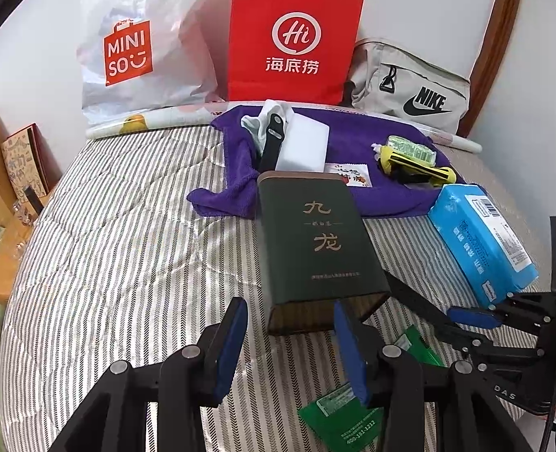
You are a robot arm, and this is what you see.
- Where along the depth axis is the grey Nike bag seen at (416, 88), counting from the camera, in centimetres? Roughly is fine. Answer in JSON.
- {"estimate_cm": 41}
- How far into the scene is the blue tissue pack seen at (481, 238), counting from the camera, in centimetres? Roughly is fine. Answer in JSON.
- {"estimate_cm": 20}
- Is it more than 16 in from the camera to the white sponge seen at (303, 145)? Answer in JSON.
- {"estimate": false}
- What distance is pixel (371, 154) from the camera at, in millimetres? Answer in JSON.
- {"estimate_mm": 361}
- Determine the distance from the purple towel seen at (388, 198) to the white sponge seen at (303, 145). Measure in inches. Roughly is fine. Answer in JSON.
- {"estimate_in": 4}
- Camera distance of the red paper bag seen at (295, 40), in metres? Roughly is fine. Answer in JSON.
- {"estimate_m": 0.35}
